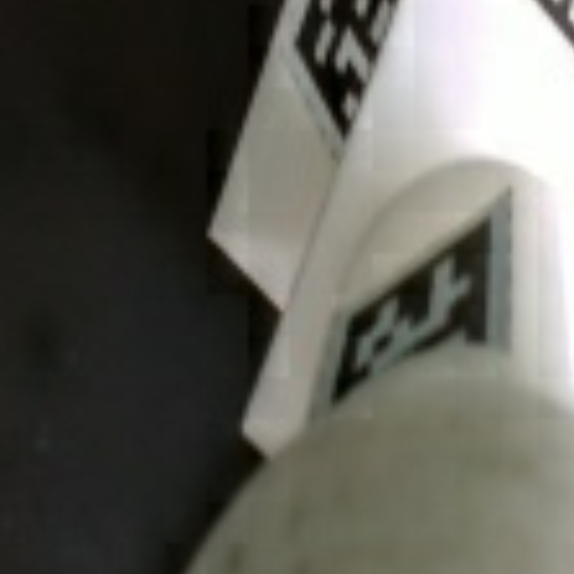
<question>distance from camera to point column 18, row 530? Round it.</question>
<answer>22 centimetres</answer>
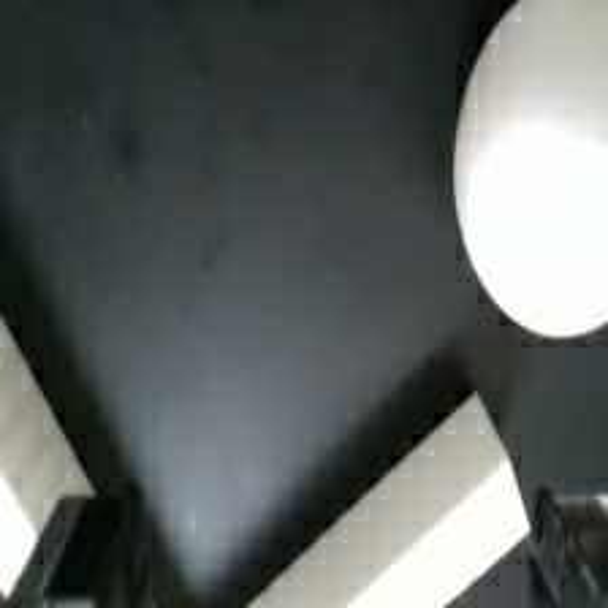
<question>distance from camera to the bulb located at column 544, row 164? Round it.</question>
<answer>11 centimetres</answer>
